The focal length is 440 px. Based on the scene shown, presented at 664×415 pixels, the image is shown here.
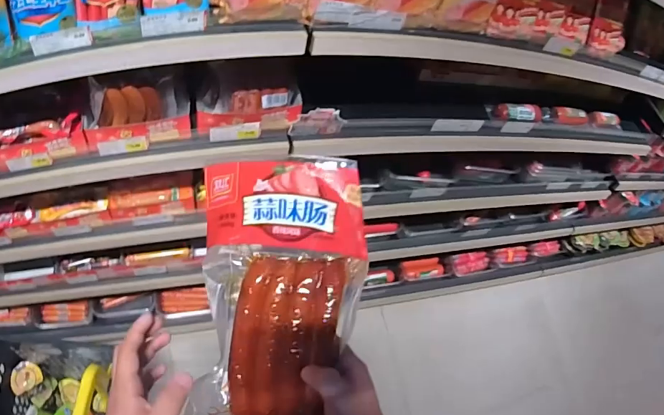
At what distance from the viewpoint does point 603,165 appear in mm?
1239

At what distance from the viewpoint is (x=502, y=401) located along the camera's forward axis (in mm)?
1501

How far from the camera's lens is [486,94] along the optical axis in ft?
3.302

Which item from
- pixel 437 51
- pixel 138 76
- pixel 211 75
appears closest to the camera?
pixel 138 76

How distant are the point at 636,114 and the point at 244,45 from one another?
1.239 m

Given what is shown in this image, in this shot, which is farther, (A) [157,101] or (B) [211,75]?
(B) [211,75]

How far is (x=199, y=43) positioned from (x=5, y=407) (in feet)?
3.374

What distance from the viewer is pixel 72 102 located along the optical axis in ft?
2.211

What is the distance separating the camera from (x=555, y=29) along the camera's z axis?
767mm

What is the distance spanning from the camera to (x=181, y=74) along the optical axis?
0.687 metres

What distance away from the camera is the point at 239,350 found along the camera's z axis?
395mm

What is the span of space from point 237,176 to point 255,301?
11.8 cm

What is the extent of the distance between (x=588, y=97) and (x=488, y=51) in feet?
1.431

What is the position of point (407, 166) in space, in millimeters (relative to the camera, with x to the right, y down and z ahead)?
(184, -101, 1065)

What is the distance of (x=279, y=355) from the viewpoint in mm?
390

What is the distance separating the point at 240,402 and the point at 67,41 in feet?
1.739

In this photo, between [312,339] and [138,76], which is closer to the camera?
[312,339]

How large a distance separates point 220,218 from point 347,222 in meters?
0.119

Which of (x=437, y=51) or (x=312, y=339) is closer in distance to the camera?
(x=312, y=339)

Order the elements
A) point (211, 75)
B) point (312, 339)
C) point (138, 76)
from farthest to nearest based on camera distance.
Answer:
point (211, 75) → point (138, 76) → point (312, 339)

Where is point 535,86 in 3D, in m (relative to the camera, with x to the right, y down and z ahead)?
(0.532, -0.320, 1.031)

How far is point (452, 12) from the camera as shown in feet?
2.170

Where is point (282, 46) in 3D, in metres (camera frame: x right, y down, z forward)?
(-0.066, -0.239, 0.621)
